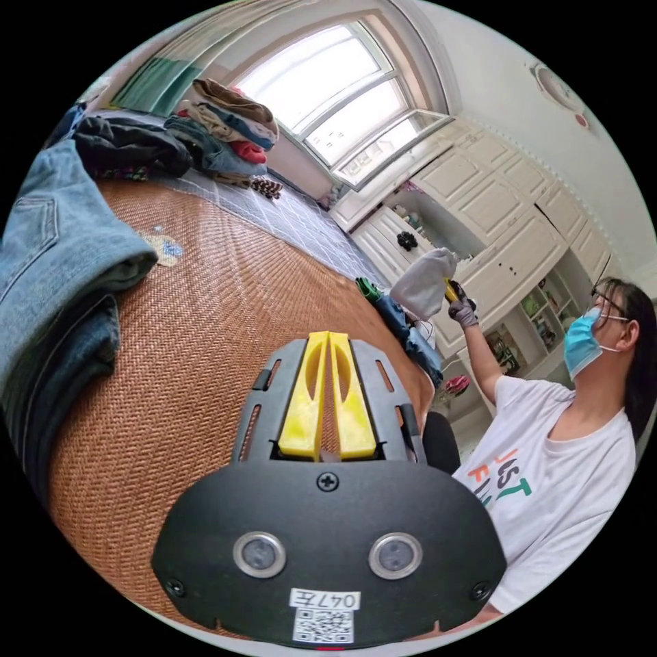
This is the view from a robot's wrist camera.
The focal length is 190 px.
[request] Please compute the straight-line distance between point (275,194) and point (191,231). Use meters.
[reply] Roughly 1.016 meters.
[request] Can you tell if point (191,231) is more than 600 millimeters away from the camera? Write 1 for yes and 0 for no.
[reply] 0
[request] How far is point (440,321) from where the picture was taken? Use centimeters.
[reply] Roughly 196.4 centimeters.
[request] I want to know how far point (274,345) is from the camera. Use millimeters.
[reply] Roughly 319 millimeters.
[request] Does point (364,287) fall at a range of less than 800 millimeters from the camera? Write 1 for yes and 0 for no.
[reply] 0
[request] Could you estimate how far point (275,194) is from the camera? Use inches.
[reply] Roughly 40.9 inches.
